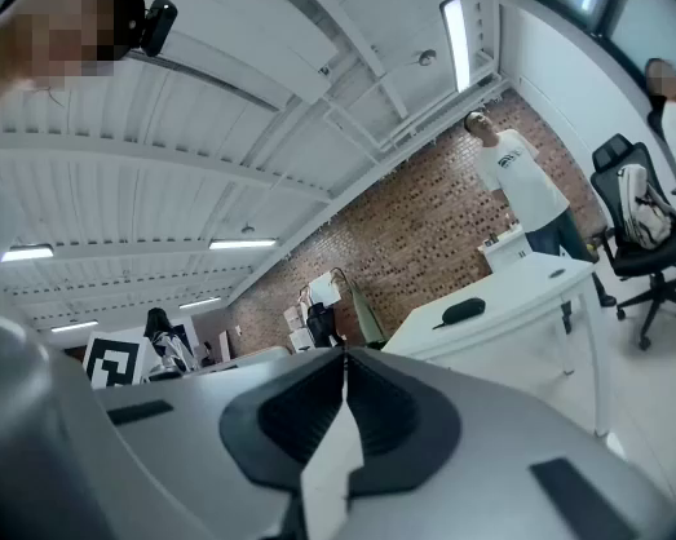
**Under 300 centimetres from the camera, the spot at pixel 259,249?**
No

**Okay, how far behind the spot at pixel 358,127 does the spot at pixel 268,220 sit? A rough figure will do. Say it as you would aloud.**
One hundred fifty centimetres

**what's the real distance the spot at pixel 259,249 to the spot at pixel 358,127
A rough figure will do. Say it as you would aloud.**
Three hundred forty-two centimetres

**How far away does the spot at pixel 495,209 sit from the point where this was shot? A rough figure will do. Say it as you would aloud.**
One hundred ninety-six centimetres

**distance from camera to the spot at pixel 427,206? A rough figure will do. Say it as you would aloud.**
Two hundred forty-four centimetres

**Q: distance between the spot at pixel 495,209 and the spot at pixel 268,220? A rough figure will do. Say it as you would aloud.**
Three hundred fifty-two centimetres

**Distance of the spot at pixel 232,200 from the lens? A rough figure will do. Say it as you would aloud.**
Two hundred thirty-six centimetres

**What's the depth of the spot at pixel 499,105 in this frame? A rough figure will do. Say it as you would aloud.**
One hundred sixty-one centimetres

